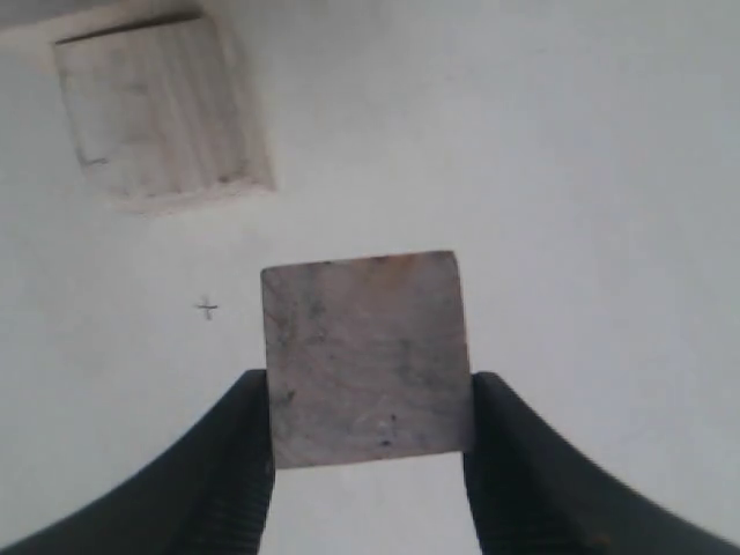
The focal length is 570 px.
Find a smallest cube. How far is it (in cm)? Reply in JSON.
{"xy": [365, 359], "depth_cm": 9.8}
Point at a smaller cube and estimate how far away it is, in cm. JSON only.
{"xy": [161, 106], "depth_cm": 16.2}
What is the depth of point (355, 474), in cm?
7.9
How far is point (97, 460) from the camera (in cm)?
22.2
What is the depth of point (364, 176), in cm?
22.0
